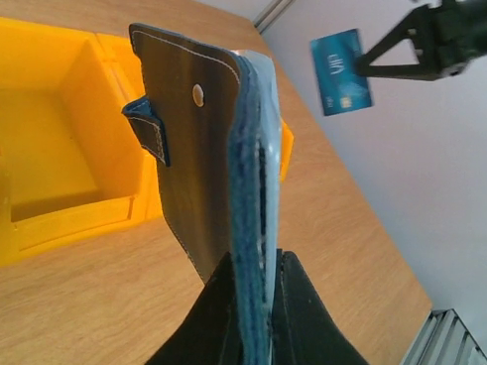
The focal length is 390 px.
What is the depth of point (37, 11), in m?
0.448
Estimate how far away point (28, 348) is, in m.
0.255
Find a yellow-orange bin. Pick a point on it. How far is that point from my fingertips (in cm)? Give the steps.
Where the fingertips would meet: pixel (259, 273), depth ≈ 9.5 cm
Yellow-orange bin: pixel (60, 174), depth ≈ 34.3 cm
Ahead = object depth − fingertip depth = 34.3 − 9.5 = 24.8 cm
Right of the fingertips ≈ -17.6 cm
Down from the fingertips ≈ 0.0 cm
Distance = √(ahead² + right² + down²) = √(24.8² + (-17.6)² + 0.0²) = 30.4 cm
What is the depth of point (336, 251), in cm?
57.8
